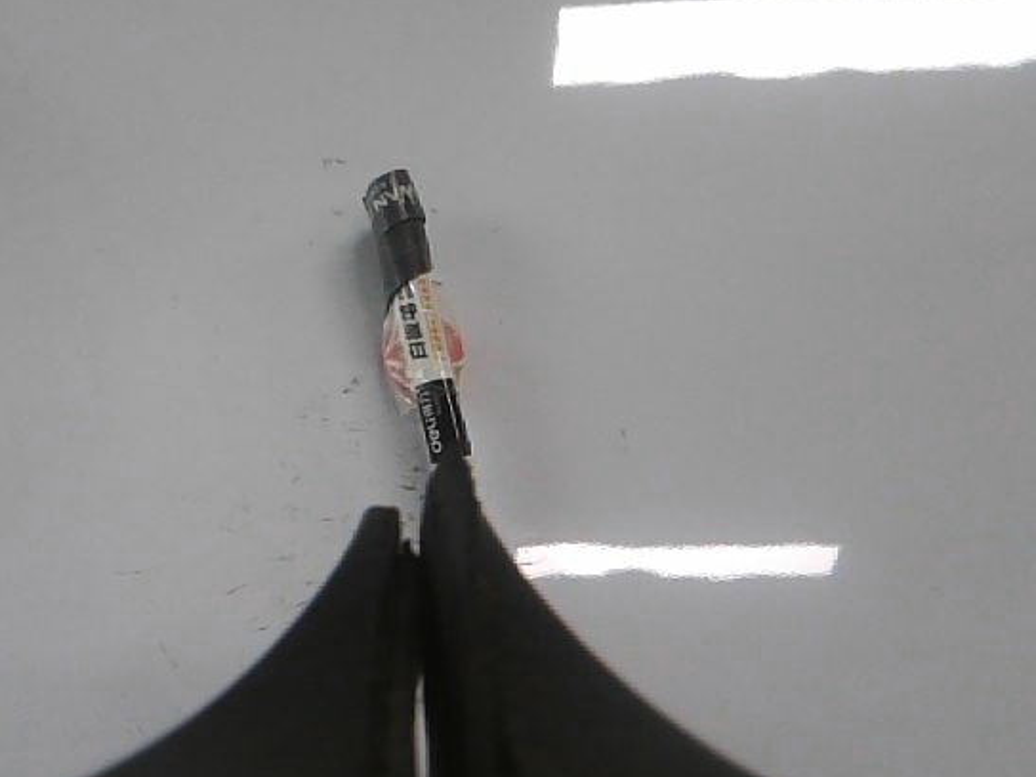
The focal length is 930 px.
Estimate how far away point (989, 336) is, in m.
0.350
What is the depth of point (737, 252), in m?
0.360
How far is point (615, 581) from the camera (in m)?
0.331
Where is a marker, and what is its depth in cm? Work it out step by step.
Location: (422, 344)
Edge pixels: (397, 170), (438, 457)
Span in pixels = sqrt((438 - 397)**2 + (457 - 170)**2) = 290 px
True span ~ 10.5 cm
Distance = focal length * true span / span in pixels = 930 * 10.5 / 290 = 33.7 cm
